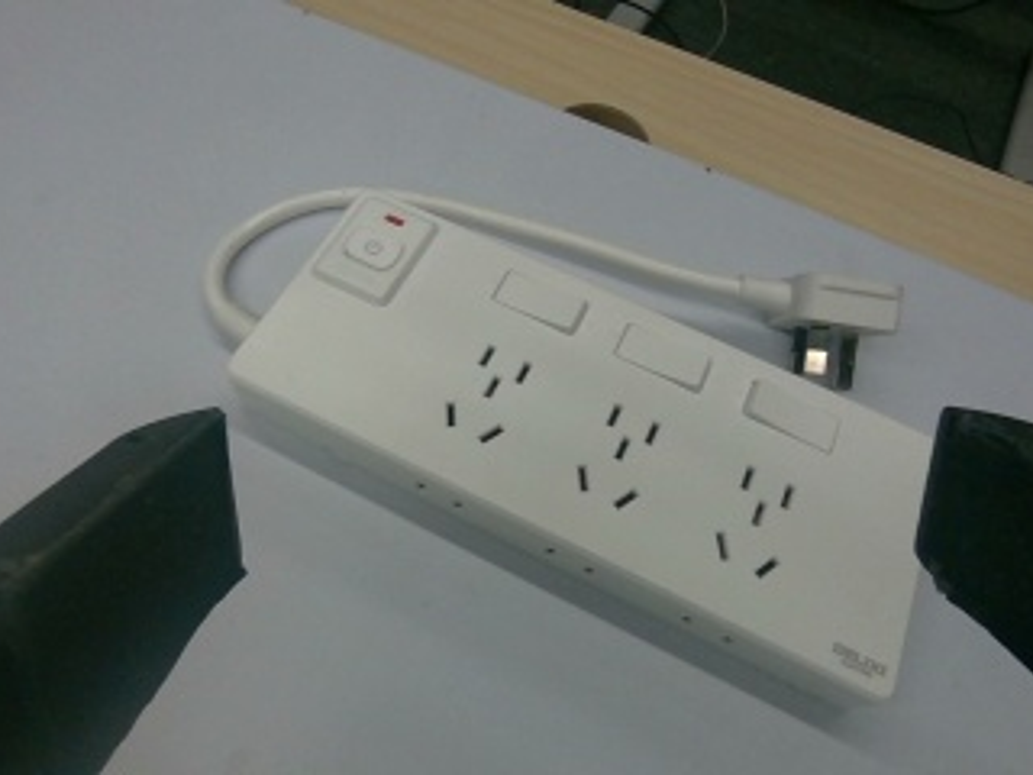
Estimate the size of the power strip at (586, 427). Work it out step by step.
Physical size ~ 21.0 cm
Endpoints: (290, 284), (915, 587)
Size in pixels = sqrt((915 - 290)**2 + (587 - 284)**2) = 695 px
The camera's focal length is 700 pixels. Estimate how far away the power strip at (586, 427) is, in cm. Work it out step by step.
Distance from the camera = focal length * physical size / size in pixels = 700 * 21.0 / 695 = 21.2 cm
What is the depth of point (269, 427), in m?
0.23
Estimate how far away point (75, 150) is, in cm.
28.0
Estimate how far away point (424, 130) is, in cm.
29.8
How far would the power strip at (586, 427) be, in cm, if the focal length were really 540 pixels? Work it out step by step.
Distance from the camera = focal length * physical size / size in pixels = 540 * 21.0 / 695 = 16.3 cm
